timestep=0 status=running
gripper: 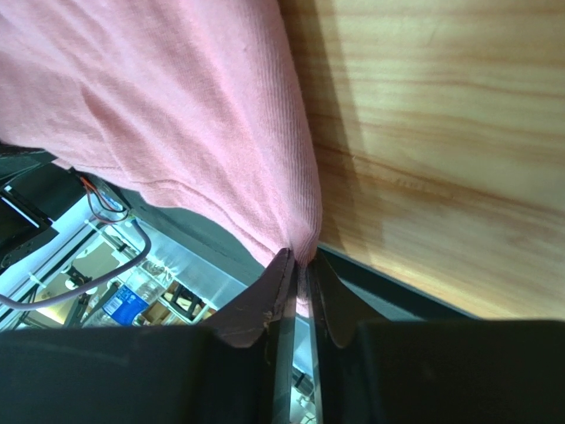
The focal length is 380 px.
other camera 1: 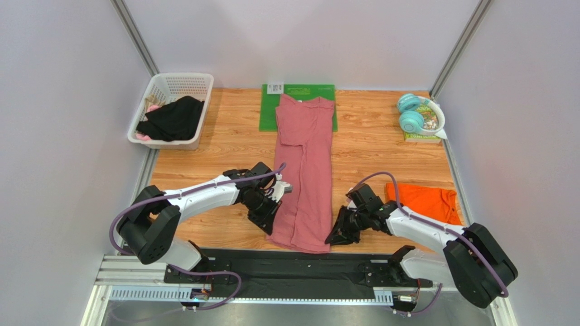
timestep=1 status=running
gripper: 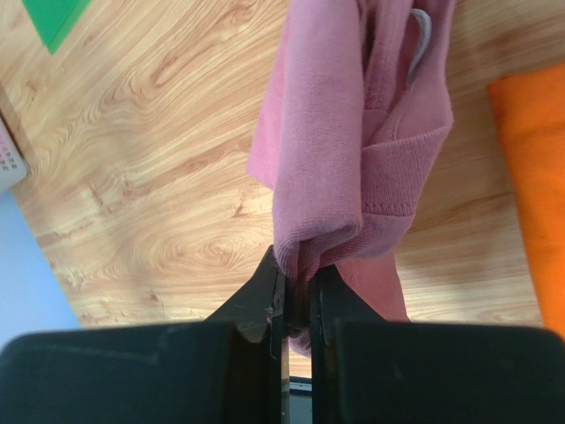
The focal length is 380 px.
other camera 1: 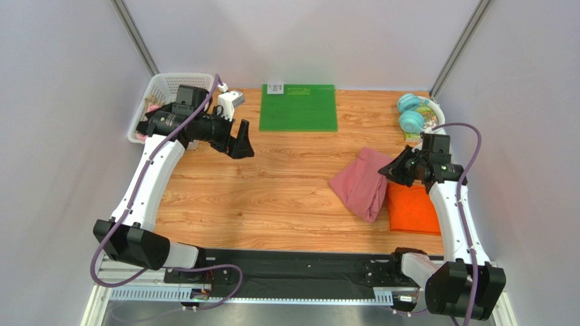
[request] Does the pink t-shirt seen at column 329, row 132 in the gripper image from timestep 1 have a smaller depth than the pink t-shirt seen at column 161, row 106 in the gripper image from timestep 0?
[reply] Yep.
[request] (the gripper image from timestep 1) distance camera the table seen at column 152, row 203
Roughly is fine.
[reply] 0.48 m.
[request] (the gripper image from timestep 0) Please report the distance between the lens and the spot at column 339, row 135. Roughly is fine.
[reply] 0.10 m.
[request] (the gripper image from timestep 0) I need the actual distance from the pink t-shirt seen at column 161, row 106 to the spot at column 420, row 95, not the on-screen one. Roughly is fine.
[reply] 0.10 m.
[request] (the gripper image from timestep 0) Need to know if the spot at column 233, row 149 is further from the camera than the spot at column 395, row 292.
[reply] Nope.
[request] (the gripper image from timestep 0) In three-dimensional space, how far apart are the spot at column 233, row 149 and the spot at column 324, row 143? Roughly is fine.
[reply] 0.04 m.
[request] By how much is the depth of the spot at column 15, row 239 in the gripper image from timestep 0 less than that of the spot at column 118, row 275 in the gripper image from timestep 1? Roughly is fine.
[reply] 0.22 m.
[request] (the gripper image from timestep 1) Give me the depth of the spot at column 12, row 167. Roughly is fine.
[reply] 0.64 m.
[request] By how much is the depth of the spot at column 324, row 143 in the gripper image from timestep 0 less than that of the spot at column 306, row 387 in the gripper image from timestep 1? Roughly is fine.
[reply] 0.33 m.
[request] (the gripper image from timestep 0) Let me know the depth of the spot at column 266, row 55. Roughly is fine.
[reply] 0.09 m.
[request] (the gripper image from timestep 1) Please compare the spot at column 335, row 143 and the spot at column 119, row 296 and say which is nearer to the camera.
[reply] The spot at column 335, row 143.
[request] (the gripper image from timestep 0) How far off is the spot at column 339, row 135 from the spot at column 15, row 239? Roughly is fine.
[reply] 0.42 m.
